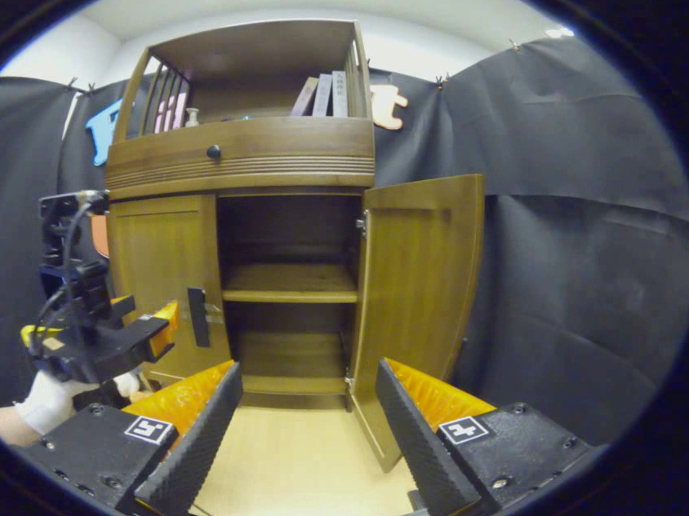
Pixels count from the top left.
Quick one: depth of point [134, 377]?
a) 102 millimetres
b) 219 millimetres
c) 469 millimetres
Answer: c
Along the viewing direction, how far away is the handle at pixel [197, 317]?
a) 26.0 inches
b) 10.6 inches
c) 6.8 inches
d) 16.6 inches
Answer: d
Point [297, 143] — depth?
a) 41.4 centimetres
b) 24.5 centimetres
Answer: a
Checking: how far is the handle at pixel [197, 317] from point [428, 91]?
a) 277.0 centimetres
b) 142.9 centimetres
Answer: b
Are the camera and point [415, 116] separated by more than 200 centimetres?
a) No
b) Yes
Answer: a
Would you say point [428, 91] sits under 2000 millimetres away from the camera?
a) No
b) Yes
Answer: b
